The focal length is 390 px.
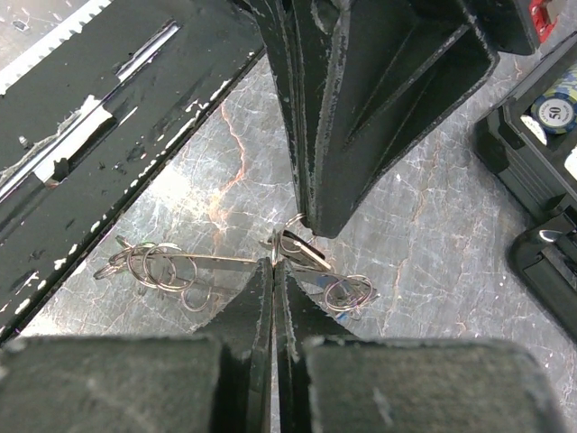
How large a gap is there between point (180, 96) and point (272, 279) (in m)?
0.240

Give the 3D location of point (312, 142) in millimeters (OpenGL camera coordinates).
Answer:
(7, 22, -118)

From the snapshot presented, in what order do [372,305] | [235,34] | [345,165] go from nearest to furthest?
[345,165] < [372,305] < [235,34]

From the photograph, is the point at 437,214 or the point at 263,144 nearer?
the point at 263,144

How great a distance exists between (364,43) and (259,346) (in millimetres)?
84

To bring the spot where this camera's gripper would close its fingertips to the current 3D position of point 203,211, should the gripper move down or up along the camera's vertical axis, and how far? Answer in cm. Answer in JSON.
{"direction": "up", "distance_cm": 2.1}

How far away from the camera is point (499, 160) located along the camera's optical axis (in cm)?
34.9

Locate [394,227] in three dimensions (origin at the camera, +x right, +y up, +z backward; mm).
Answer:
(90, -10, -334)

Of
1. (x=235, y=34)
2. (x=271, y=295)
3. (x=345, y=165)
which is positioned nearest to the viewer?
(x=271, y=295)

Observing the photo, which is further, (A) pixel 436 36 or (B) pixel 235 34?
(B) pixel 235 34

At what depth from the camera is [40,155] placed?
0.268 meters

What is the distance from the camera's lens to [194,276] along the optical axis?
27.6cm

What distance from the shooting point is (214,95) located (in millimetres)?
319

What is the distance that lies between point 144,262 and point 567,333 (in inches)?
14.52

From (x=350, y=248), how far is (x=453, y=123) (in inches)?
6.82

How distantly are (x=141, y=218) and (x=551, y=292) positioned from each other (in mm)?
345

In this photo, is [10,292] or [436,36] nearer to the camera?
[436,36]

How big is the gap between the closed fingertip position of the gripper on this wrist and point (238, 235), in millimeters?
149

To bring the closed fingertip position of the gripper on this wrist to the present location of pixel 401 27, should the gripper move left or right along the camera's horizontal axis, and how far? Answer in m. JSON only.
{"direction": "right", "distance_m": 0.039}

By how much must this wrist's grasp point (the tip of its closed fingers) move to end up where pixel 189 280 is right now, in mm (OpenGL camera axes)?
(-64, -29, -126)

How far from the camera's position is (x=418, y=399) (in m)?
0.030

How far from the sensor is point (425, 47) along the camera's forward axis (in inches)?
4.41

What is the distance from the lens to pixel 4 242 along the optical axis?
0.250 meters

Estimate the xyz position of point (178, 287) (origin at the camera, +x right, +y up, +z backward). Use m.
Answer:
(-0.076, -0.049, -0.269)

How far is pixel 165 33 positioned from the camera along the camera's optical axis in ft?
1.045

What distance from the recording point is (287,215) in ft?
1.018

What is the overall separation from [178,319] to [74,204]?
0.109 metres
